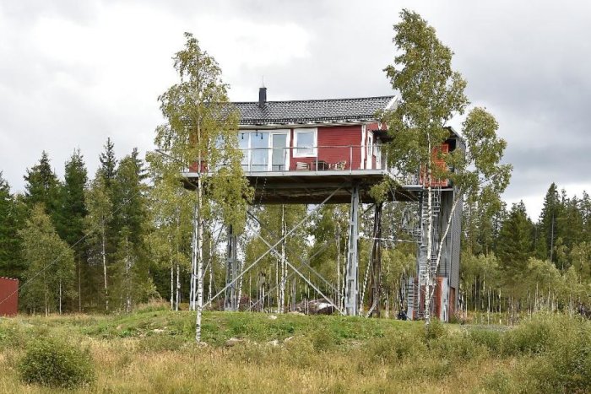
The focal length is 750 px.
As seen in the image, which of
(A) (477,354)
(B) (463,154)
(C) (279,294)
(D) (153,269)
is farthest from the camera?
(D) (153,269)

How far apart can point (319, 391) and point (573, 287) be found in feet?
156

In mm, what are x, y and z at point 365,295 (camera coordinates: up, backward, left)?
(-8385, -63469, -5984)

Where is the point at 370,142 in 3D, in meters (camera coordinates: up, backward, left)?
(2.72, -37.06, -3.70)

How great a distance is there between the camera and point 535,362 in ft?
61.2

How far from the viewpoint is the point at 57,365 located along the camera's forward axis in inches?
709

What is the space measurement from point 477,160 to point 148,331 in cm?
1468

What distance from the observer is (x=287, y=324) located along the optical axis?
29.9 meters

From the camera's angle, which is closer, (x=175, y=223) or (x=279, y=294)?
(x=175, y=223)

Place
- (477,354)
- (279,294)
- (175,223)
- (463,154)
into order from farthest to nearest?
(279,294) → (175,223) → (463,154) → (477,354)

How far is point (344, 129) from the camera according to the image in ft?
119

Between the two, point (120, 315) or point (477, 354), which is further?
point (120, 315)

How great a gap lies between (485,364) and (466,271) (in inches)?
1984

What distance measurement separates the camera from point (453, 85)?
29016 millimetres

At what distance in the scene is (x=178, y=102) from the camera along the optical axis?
28.6m

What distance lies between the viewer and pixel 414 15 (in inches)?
1167

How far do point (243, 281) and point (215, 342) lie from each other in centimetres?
3293

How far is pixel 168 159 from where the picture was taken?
92.8ft

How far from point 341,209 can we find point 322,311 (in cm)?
720

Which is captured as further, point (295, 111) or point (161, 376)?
point (295, 111)

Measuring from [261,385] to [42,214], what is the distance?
4842 centimetres

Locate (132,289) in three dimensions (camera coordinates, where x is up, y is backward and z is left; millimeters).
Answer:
(-7192, -57906, 12652)

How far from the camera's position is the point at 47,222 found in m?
59.2
